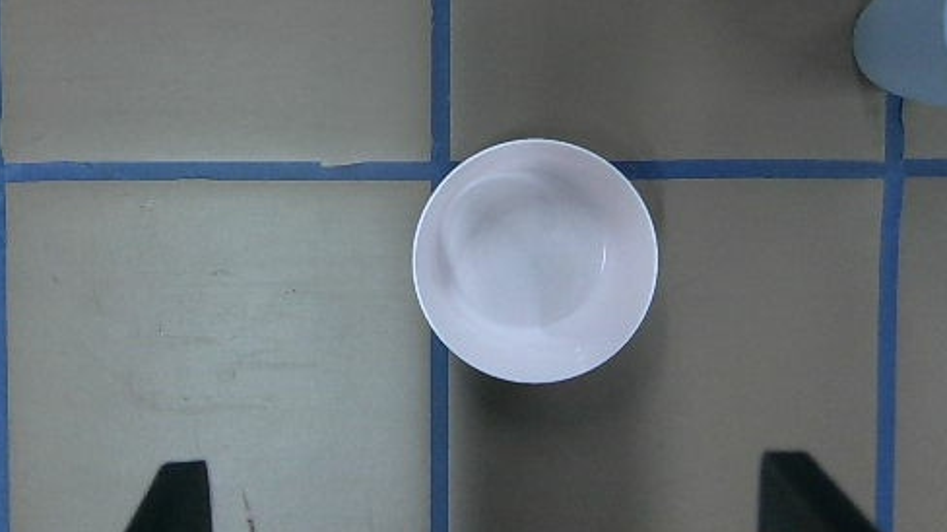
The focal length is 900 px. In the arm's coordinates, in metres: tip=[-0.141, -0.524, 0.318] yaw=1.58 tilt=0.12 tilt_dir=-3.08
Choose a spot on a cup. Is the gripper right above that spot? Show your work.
Cup: pixel (940, 37)
Spot straight below the gripper: (442, 268)
Error right in the picture ~ 0.209 m
Error up in the picture ~ 0.103 m
Picture right, in the arm's axes = (cos(yaw), sin(yaw)) = (cos(1.58), sin(1.58)) = (-0.009, 1.000)
Picture up, in the arm's axes = (-sin(yaw), cos(yaw)) = (-1.000, -0.009)
Move = error right * picture right + error up * picture up = 0.209 * (-0.009, 1.000) + 0.103 * (-1.000, -0.009) = (-0.105, 0.208) m
Target = tip + move = (-0.141, -0.524) + (-0.105, 0.208) = (-0.246, -0.316) m
Distance to move = sqrt((-0.105)**2 + 0.208**2) = 0.233 m
Lined up (within 0.02 m)? 0.233 >= 0.02, so no
